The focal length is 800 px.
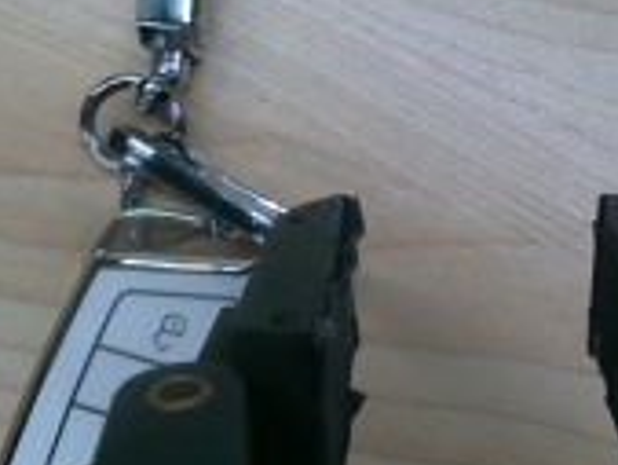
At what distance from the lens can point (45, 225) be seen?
150 millimetres

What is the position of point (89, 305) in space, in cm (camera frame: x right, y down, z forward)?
(-3.5, 1.2, 13.4)

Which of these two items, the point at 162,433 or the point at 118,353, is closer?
the point at 162,433

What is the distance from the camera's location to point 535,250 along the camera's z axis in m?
0.145

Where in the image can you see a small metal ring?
[118, 118]

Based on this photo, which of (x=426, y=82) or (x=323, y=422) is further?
(x=426, y=82)

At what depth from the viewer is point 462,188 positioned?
0.478ft

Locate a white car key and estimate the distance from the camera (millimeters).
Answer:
(89, 375), 133 millimeters

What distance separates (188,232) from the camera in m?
0.142

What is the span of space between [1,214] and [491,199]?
89 mm

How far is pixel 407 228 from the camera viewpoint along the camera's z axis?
0.147 metres

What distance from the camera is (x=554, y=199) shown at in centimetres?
14.5

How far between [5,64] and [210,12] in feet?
0.123

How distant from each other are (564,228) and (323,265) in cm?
7.4

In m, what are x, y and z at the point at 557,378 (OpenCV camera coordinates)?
(0.047, 0.028, 0.146)

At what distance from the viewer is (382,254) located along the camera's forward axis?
147mm

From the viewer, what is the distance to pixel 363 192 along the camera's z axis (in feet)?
0.482
